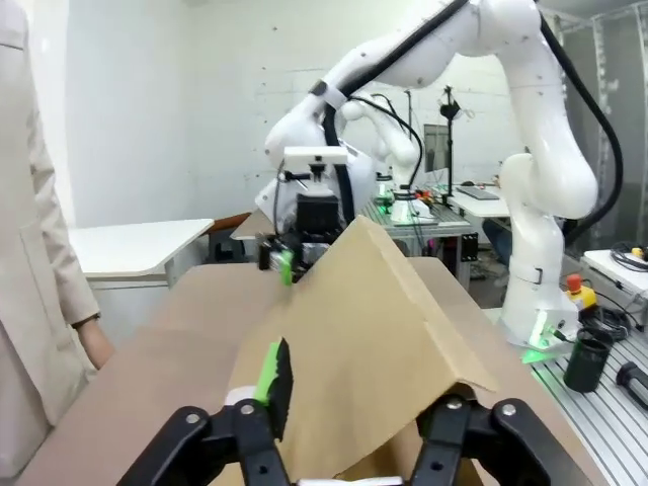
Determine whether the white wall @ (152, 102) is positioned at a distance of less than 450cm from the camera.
Yes
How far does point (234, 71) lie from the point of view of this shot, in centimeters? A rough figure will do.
Roughly 279cm
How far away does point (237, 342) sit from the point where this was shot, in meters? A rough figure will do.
Roughly 0.53m
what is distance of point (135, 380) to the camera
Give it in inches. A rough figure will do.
Roughly 17in
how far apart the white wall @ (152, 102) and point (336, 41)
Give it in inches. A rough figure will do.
Roughly 63in
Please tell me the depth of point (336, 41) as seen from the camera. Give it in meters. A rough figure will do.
Roughly 2.76m
